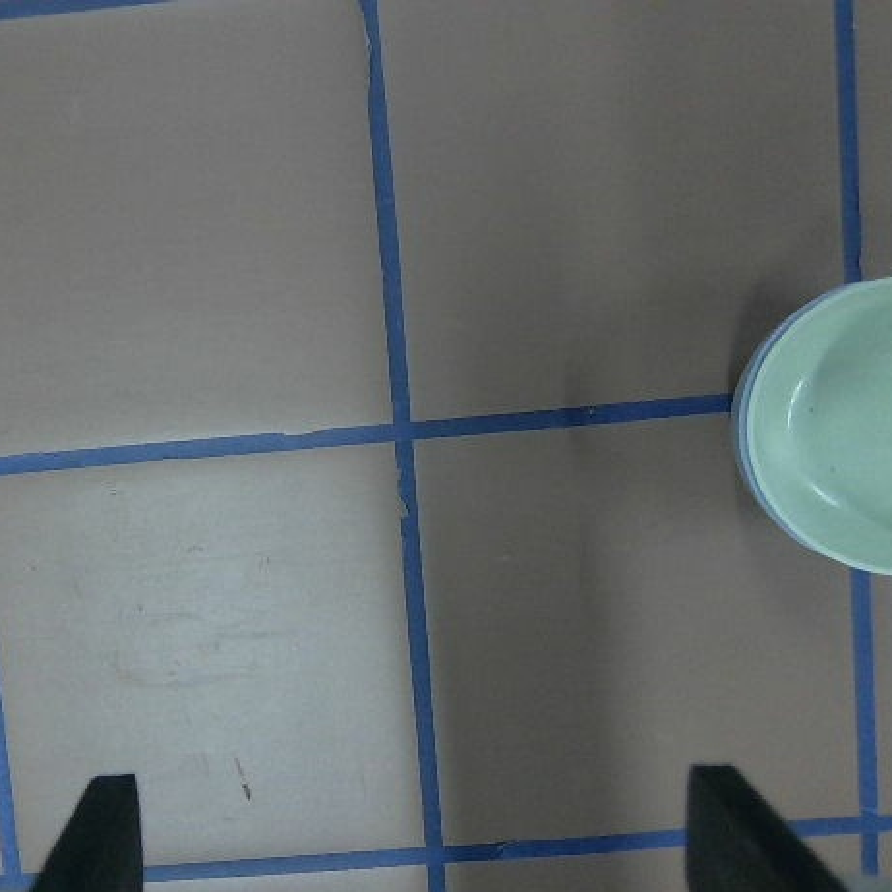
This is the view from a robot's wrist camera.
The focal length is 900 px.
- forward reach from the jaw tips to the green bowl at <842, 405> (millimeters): 315
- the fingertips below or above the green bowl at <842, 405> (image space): below
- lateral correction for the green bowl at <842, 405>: right
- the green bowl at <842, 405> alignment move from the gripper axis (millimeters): 247 right, 55 up
